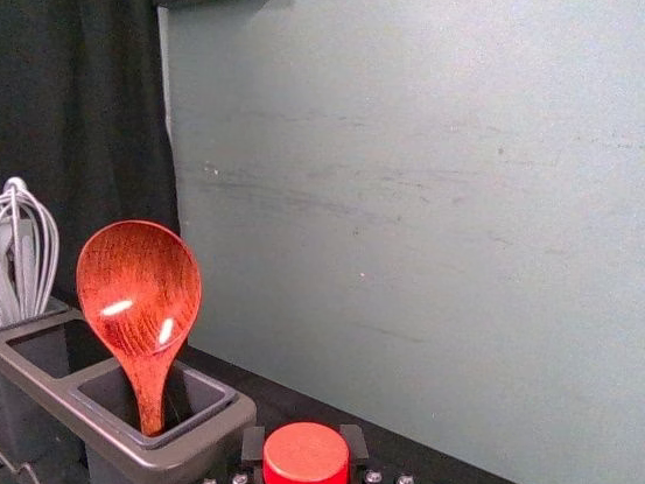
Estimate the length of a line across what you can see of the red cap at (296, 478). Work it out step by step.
Physical span ≈ 2.5 cm
Edge pixels: (264, 478), (349, 478)
Apparent span = 349 − 264 = 85 px
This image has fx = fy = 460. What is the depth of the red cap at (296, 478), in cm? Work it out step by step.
Depth = focal length × physical span ÷ apparent span = 460 × 2.5 ÷ 85 = 13.5 cm
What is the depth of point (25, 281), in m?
0.30
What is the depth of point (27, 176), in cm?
81.3
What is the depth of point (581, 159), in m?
0.54
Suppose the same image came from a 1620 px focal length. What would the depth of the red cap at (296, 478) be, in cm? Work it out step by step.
Depth = focal length × physical span ÷ apparent span = 1620 × 2.5 ÷ 85 = 47.6 cm
